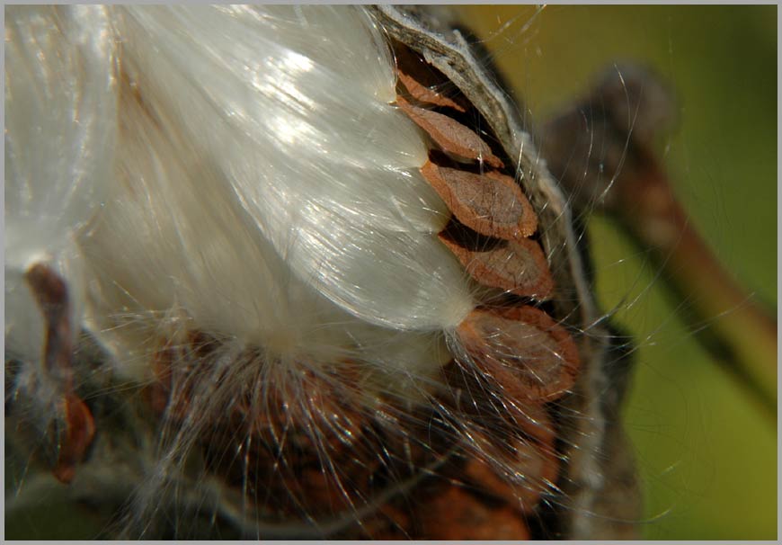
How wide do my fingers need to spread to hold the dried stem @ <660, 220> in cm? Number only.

0.3

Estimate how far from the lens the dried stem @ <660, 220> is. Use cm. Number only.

4.6

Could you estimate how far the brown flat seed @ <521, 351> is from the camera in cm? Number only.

4.5

